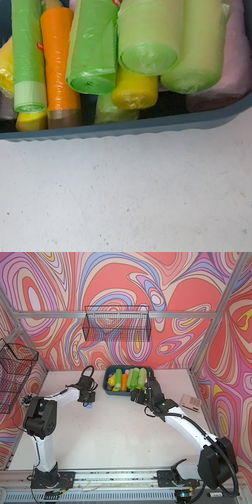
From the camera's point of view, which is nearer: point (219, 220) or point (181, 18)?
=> Point (181, 18), it seems.
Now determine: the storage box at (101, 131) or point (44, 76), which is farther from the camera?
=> I think point (44, 76).
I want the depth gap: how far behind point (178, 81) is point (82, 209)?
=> I'd say 5.7 cm.
